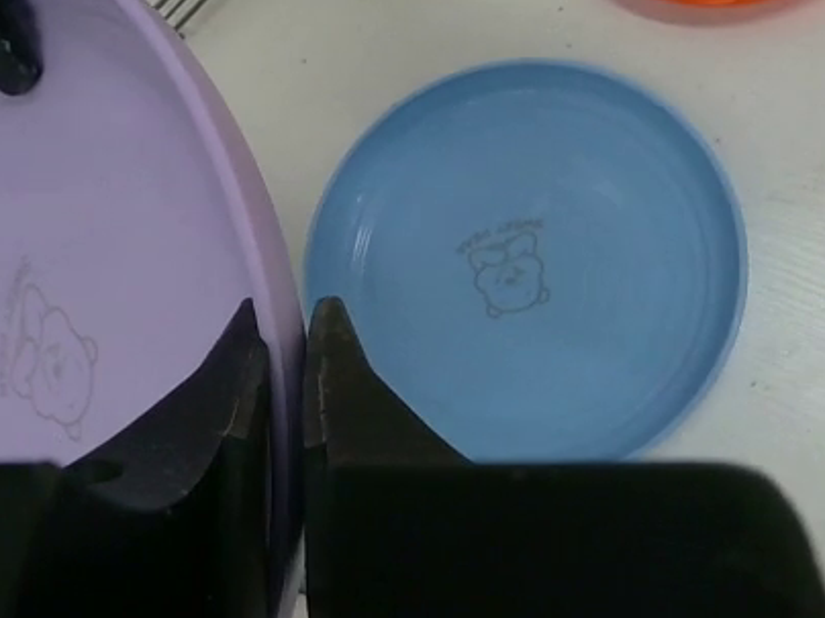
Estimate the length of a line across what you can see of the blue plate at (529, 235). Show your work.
Real size ~ 19.1 cm
Edges: (394, 110), (692, 407)
Size in the image = sqrt((692 - 394)**2 + (407 - 110)**2) = 421 px
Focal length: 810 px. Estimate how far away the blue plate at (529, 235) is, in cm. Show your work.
Distance from the camera = focal length * real size / size in the image = 810 * 19.1 / 421 = 36.7 cm
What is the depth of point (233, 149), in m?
0.133
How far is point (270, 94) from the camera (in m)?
0.478
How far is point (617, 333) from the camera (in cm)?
34.6
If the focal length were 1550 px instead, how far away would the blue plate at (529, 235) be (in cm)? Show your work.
Distance from the camera = focal length * real size / size in the image = 1550 * 19.1 / 421 = 70.3 cm
